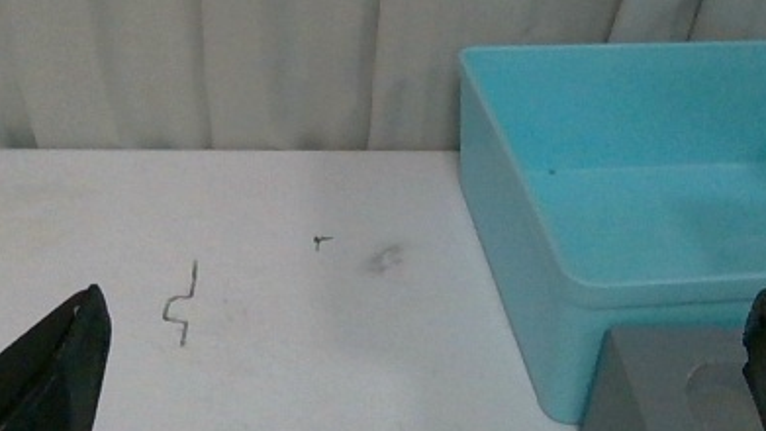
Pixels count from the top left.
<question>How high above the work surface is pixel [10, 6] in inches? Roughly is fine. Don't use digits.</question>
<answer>five inches</answer>
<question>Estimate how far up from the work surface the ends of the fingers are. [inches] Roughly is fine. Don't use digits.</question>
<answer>ten inches</answer>
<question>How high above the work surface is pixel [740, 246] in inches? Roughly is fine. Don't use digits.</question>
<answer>zero inches</answer>
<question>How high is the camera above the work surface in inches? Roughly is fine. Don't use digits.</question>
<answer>thirteen inches</answer>
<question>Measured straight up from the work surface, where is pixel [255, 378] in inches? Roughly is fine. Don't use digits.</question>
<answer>zero inches</answer>
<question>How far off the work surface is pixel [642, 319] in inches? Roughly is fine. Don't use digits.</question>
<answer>three inches</answer>
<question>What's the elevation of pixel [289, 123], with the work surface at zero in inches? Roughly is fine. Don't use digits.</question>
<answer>one inch</answer>
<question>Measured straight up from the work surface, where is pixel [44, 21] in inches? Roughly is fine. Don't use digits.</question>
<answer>five inches</answer>
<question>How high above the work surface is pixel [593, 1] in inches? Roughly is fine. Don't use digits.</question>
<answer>five inches</answer>
